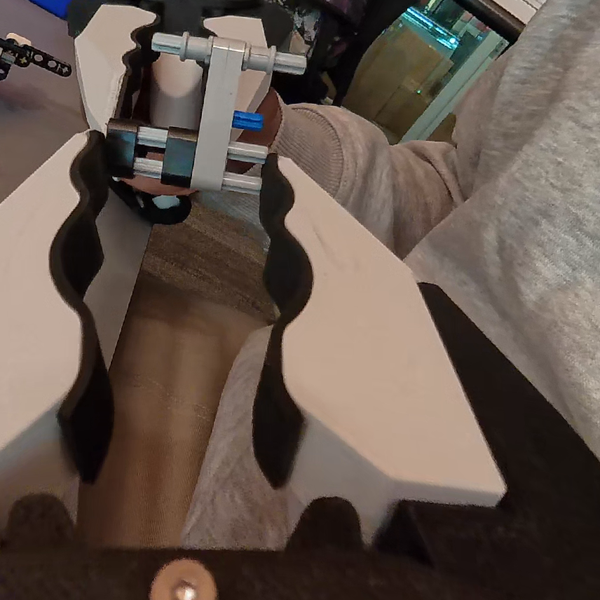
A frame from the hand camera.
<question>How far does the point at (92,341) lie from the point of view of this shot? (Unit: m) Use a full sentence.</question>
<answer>The point at (92,341) lies at roughly 0.079 metres from the camera.</answer>
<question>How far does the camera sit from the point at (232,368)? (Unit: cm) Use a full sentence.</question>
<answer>In this image, the depth of the point at (232,368) is roughly 25.4 centimetres.</answer>
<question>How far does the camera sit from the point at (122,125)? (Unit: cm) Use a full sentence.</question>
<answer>In this image, the depth of the point at (122,125) is roughly 13.3 centimetres.</answer>
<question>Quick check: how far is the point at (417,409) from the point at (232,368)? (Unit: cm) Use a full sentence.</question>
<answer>From the point at (417,409) to the point at (232,368) it is 18.2 centimetres.</answer>
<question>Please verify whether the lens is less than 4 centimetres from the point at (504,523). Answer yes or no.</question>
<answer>no</answer>
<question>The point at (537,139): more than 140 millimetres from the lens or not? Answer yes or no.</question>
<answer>yes</answer>
